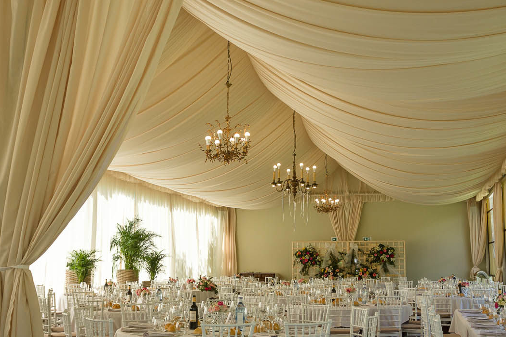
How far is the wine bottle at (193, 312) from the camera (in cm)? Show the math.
Opposite edges: (193, 295), (193, 330)
Physical span ≈ 33.0 cm
Apparent span = 330 − 295 = 35 px
Focal length ≈ 580 px
Depth = focal length × physical span / apparent span = 580 × 33.0 / 35 = 546.9 cm
